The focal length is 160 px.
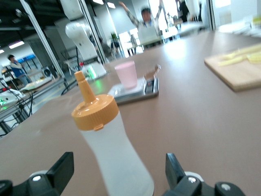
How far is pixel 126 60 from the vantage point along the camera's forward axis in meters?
1.485

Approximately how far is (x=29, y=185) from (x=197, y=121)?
1.072 feet

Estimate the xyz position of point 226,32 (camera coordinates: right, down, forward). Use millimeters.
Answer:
(722, -508, 1192)

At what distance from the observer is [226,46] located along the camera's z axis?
82.5 centimetres

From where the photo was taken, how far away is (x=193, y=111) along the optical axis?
1.281ft

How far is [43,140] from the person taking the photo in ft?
1.672

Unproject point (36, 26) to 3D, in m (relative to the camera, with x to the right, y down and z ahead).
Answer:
(-1.076, -0.815, 1.770)

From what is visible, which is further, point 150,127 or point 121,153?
point 150,127

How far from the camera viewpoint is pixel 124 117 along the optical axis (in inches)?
18.77

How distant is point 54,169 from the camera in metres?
0.118

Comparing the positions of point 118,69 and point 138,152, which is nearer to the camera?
point 138,152

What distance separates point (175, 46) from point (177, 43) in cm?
16.4

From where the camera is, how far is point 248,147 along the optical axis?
24.8cm

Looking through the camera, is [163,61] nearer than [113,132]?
No

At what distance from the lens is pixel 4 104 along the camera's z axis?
4.650 feet

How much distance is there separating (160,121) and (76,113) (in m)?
0.266

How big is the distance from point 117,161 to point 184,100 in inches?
12.71
